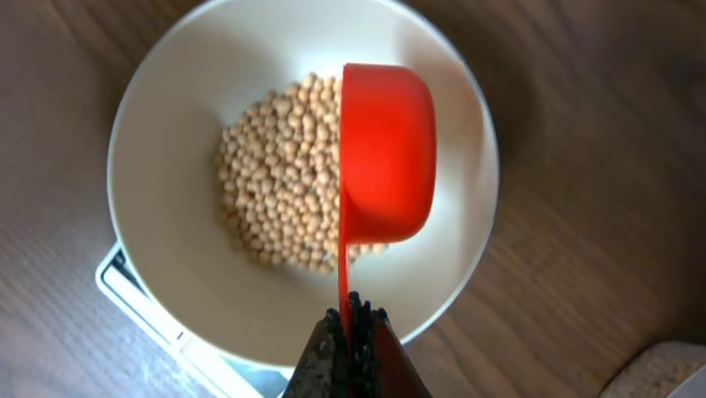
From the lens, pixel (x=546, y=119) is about 26.9 cm away.
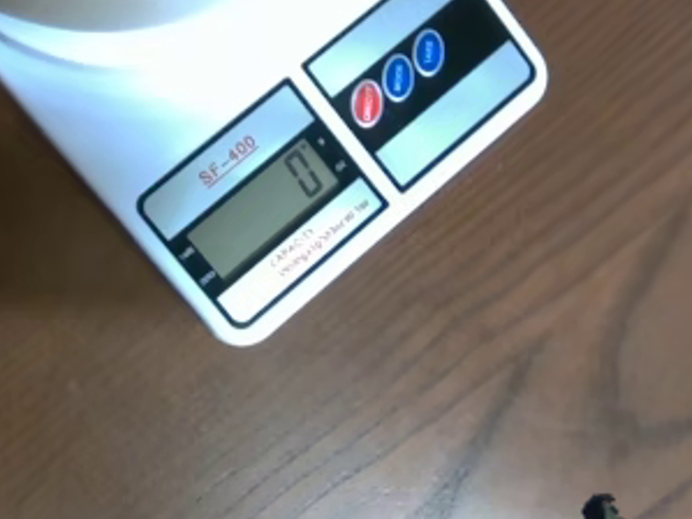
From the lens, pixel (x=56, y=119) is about 23.7 cm away.
